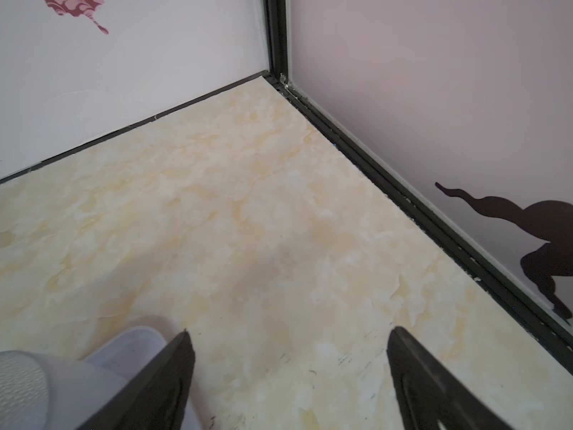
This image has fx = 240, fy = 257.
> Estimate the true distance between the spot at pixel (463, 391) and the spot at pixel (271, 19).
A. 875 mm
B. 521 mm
B
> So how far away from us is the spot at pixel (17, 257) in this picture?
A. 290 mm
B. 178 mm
A
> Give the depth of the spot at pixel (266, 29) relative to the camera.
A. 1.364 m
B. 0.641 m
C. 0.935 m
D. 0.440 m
D
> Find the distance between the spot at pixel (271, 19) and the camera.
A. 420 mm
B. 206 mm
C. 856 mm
A
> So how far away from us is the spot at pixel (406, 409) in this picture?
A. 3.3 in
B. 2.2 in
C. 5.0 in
A
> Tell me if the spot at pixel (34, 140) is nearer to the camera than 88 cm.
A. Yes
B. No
A
